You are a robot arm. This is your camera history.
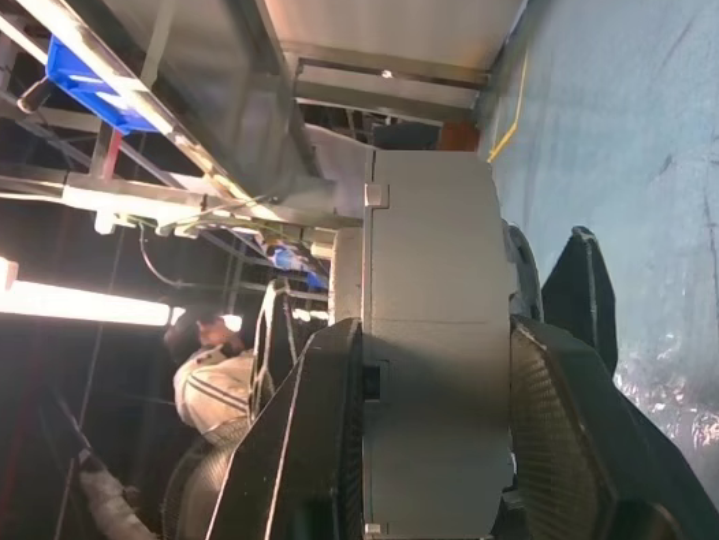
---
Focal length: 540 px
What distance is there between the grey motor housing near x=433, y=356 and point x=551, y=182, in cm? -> That's roughly 42.0cm.
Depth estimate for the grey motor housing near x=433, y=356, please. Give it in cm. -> About 8.9cm.
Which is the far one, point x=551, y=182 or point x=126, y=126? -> Point x=126, y=126 is farther.
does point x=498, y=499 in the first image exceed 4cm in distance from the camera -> yes
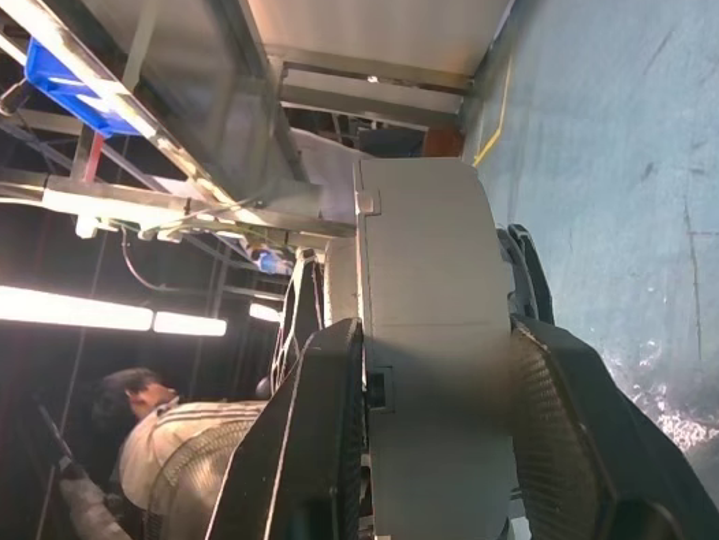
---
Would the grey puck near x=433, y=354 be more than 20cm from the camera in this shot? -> no
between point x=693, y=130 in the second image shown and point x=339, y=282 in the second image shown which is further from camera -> Point x=693, y=130 in the second image shown is farther.
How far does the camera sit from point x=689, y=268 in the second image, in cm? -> It's 20.5cm away.
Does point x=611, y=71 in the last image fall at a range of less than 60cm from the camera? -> yes
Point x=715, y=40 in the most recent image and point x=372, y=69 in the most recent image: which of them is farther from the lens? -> Point x=372, y=69 in the most recent image sits farther back.
